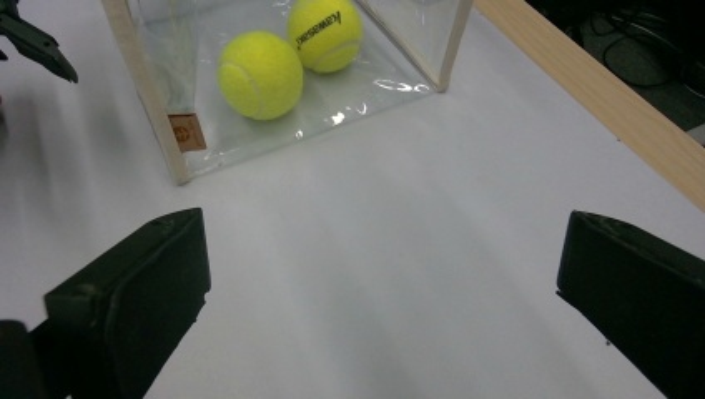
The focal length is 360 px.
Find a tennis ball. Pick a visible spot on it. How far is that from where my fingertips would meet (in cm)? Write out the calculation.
Where the fingertips would meet: pixel (380, 220), depth ≈ 11.2 cm
Tennis ball: pixel (260, 70), depth ≈ 26.3 cm
Forward = object depth - fingertip depth = 26.3 - 11.2 = 15.1 cm
Right of the fingertips ≈ -7.6 cm
Down from the fingertips ≈ -10.0 cm
Total distance = √(forward² + right² + down²) = √(15.1² + (-7.6)² + (-10.0)²) = 19.6 cm
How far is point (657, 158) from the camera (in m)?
0.345
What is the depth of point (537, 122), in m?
0.330
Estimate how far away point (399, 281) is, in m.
0.249
